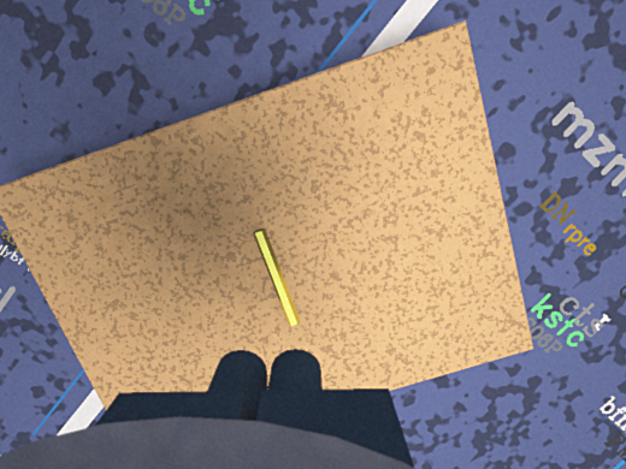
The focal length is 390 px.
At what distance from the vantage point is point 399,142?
0.483ft

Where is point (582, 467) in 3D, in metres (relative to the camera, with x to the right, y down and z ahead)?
(0.146, 0.127, 0.208)

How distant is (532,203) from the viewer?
175mm

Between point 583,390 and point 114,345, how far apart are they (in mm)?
228

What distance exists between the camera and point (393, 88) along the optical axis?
143 mm

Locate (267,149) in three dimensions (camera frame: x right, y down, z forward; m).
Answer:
(-0.017, -0.032, 0.147)

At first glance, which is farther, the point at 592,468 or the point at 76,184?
the point at 592,468

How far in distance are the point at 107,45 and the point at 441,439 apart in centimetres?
24.3

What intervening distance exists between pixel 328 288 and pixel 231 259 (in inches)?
1.62

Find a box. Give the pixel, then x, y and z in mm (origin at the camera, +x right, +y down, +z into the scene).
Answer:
(334,213), at (8, -8, 153)

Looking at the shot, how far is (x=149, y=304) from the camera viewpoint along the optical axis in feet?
0.524

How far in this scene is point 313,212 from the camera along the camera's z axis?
0.152 metres

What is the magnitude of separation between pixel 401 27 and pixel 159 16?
97mm

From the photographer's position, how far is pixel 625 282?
18.4cm

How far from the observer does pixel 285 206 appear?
15.2 centimetres

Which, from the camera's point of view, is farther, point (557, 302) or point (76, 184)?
point (557, 302)

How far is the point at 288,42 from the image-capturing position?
15.8 centimetres
